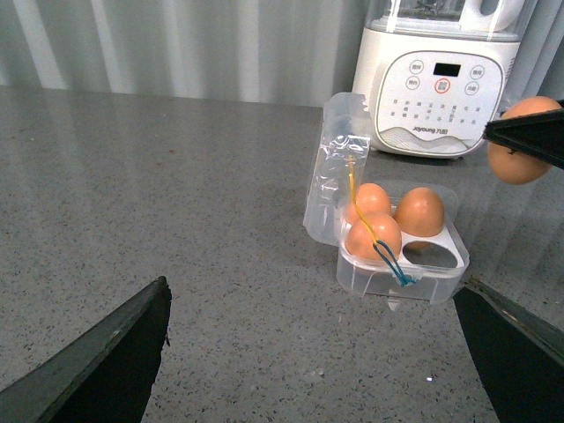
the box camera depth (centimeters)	26.9
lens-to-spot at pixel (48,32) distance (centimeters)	71.6
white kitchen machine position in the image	(441,78)
